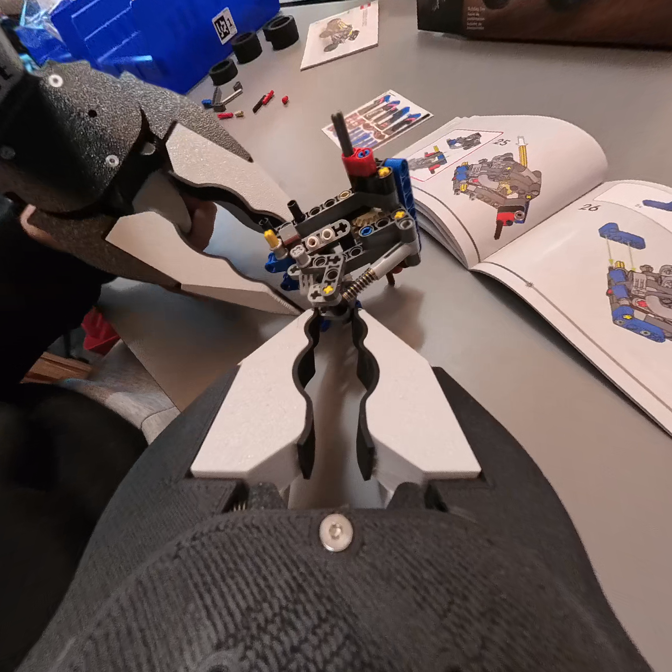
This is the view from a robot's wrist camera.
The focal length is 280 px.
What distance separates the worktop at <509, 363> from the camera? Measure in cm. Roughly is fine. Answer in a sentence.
The worktop at <509, 363> has a depth from the camera of 15 cm.
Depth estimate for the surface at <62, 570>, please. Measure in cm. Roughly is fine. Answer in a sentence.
Seen from the camera, the surface at <62, 570> lies at a depth of 15 cm.
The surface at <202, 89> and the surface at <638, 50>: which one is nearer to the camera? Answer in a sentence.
From the camera's viewpoint, the closer of the surface at <202, 89> and the surface at <638, 50> is the surface at <638, 50>.
